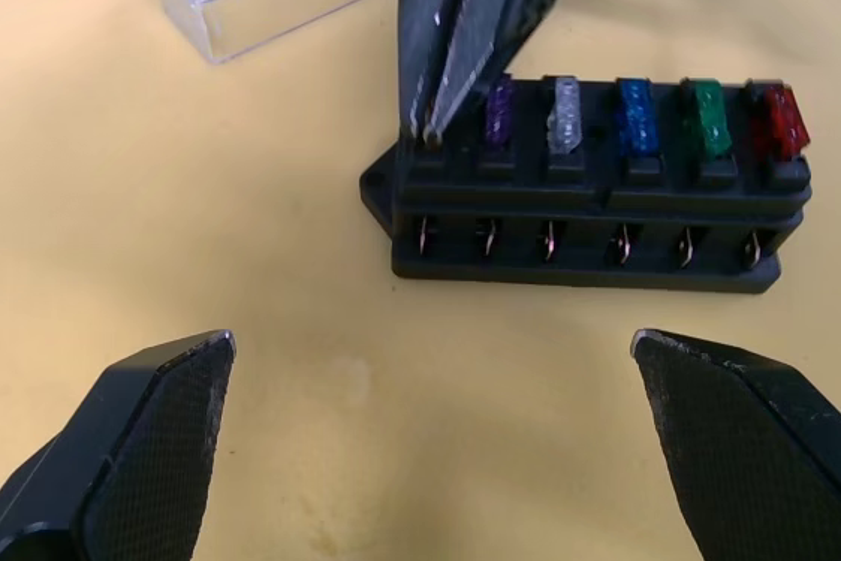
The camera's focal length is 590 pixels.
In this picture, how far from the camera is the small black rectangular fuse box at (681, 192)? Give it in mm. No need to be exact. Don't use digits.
one hundred thirty-one millimetres
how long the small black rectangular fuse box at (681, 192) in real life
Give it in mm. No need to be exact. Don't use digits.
one hundred six millimetres
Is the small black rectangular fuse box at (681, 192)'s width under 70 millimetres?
yes
